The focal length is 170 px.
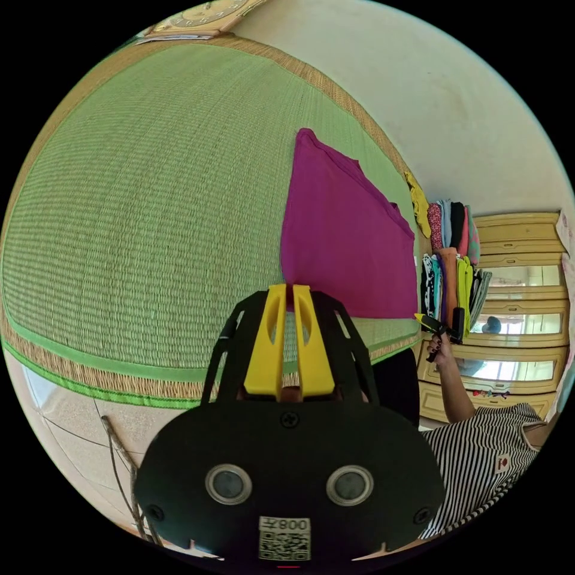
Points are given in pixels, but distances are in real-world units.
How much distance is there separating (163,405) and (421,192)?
1411 millimetres

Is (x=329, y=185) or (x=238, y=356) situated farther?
(x=329, y=185)

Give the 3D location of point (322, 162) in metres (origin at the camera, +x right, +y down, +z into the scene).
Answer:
(0.063, -0.251, 0.265)

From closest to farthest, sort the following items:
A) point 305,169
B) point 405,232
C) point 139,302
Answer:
point 139,302, point 305,169, point 405,232

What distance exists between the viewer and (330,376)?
67mm

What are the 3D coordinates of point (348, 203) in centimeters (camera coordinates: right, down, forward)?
(12.0, -18.4, 30.6)

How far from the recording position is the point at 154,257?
5.58 inches

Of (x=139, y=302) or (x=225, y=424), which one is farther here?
(x=139, y=302)

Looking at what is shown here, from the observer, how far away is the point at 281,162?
0.23 metres

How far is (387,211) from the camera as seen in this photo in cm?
41.7

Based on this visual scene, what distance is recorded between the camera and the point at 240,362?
72 millimetres

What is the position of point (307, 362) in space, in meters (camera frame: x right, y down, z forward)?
(0.008, 0.031, 0.073)

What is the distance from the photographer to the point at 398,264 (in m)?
0.45

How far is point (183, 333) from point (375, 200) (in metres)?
0.50

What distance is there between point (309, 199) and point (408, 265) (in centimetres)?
47.9

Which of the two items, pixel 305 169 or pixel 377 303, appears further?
pixel 377 303

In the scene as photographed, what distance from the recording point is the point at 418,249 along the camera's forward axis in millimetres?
670

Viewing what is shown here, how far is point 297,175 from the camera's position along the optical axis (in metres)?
0.24

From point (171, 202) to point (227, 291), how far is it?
0.415 feet

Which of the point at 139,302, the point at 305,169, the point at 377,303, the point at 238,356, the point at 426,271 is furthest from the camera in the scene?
the point at 426,271

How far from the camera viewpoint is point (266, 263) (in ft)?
0.73

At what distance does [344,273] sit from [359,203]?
0.18 m
